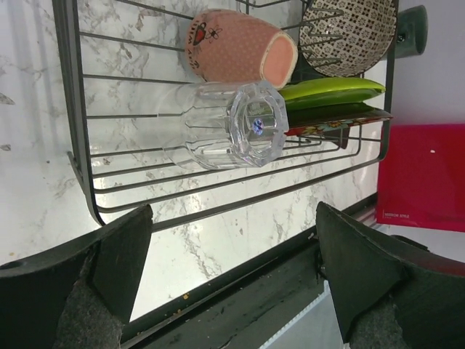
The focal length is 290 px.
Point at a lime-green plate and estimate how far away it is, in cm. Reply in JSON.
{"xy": [327, 91], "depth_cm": 26.1}
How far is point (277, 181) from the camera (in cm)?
42.7
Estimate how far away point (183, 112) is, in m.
0.240
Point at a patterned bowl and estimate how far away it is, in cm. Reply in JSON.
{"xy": [346, 36], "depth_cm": 36.1}
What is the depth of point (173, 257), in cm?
31.2
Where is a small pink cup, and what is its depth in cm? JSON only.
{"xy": [233, 46], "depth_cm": 22.9}
